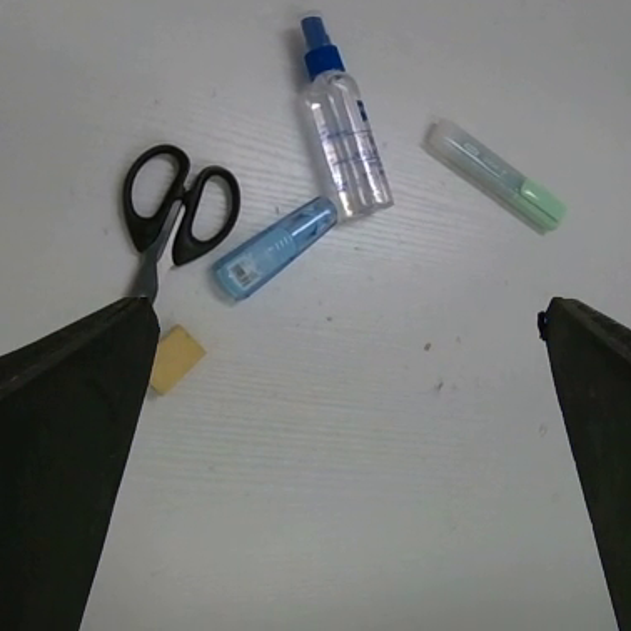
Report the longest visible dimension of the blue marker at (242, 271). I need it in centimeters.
8.3 cm

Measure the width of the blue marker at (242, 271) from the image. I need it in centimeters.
2.3 cm

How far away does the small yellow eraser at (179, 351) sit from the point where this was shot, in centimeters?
34.6 cm

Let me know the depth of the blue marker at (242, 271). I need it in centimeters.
36.5 cm

